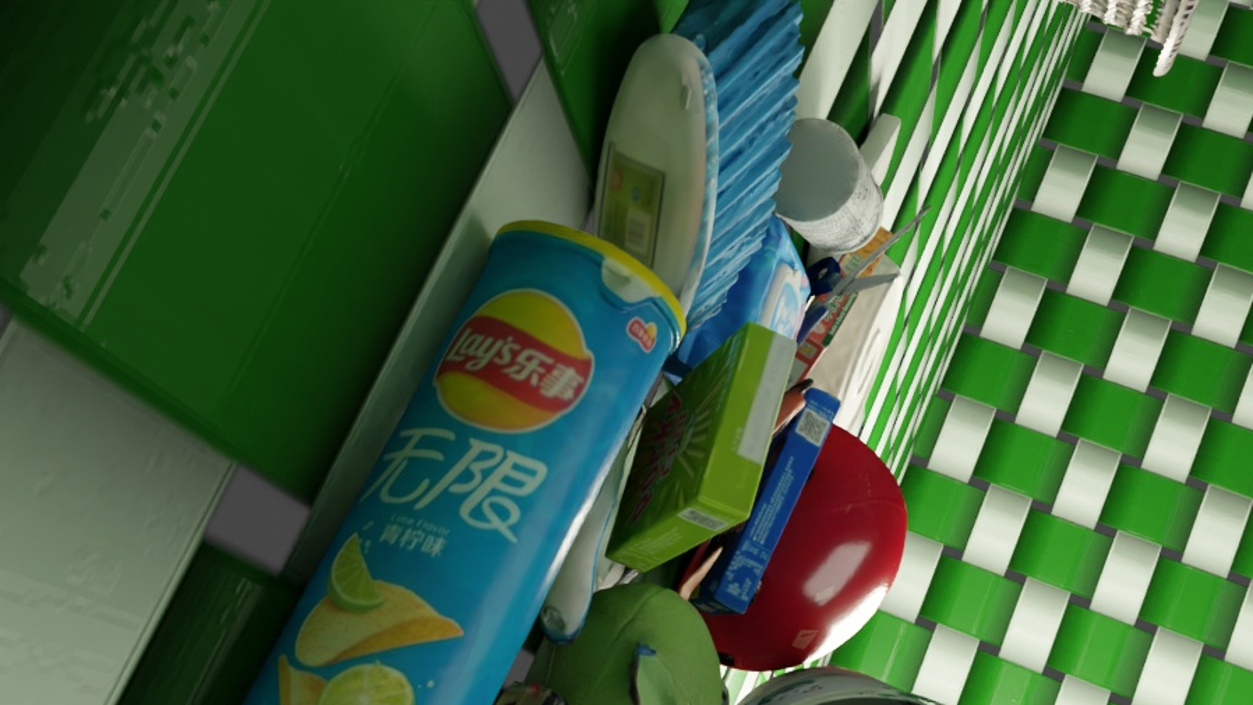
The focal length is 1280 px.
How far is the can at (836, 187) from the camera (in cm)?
77.3
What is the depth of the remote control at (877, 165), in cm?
95.5
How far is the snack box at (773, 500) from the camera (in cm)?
86.9
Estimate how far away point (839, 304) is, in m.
0.946
